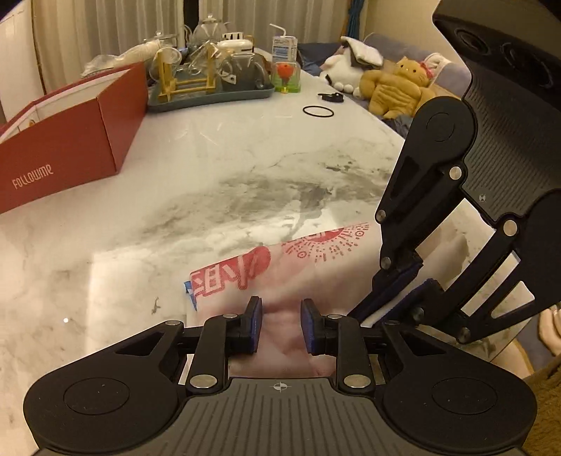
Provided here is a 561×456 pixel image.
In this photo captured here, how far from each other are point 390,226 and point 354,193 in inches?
5.24

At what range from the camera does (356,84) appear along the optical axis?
4.866 ft

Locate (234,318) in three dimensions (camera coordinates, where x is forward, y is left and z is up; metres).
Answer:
(0.100, 0.019, -0.030)

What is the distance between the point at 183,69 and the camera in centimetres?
48.5

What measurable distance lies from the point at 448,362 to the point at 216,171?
0.280 meters

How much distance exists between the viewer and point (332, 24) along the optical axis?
68.08 inches

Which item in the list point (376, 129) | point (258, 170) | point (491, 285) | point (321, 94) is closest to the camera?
point (491, 285)

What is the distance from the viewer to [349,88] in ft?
4.983

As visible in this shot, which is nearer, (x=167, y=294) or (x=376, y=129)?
(x=167, y=294)

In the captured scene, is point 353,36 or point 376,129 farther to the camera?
point 353,36

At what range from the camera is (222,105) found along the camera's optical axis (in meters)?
0.425

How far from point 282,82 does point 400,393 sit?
0.574m

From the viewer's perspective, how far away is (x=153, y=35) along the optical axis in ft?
4.549

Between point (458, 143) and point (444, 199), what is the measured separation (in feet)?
0.100

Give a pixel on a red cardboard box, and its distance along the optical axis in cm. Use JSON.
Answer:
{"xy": [70, 147], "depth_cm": 22.2}

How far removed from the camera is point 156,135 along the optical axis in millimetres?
345

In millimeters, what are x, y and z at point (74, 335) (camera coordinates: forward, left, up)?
(147, 161, -72)

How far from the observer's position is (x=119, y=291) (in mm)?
178
